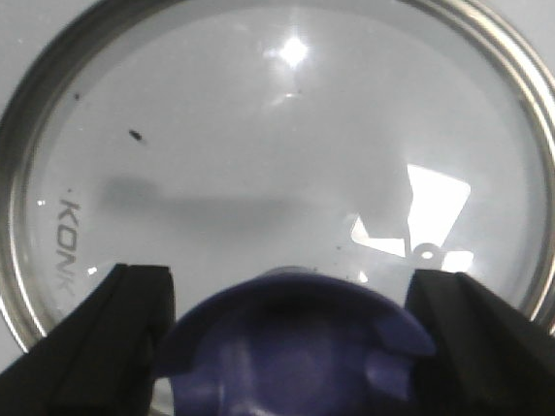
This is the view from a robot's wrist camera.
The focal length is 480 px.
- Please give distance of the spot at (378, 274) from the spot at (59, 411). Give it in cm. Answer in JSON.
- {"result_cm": 10.1}
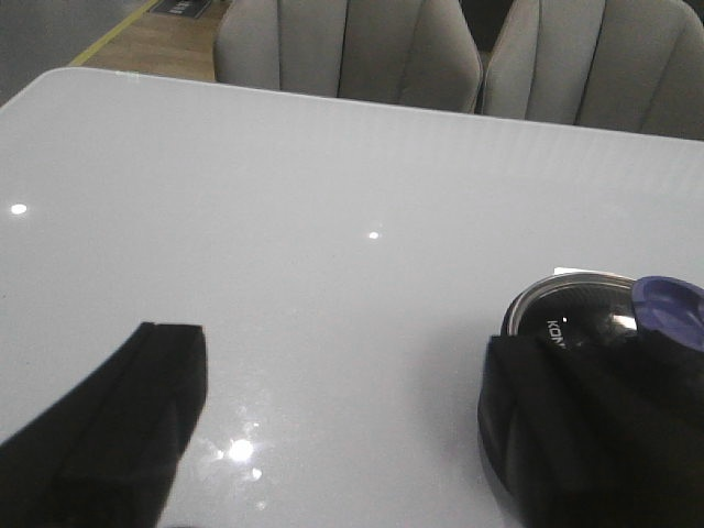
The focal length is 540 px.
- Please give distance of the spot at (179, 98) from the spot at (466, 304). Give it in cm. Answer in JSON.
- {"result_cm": 49.6}
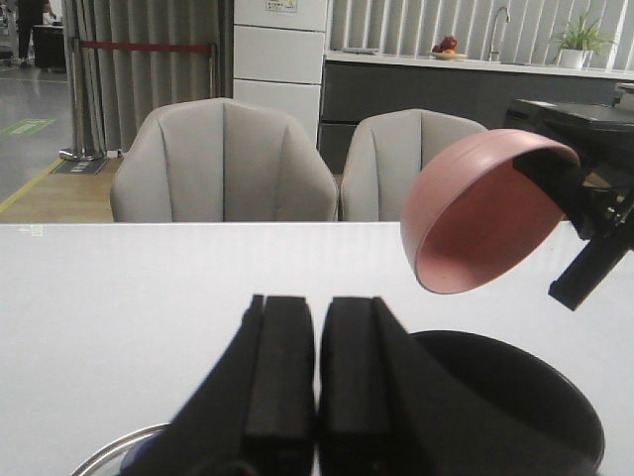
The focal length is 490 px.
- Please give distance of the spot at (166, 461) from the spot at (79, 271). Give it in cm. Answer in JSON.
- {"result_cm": 69.6}
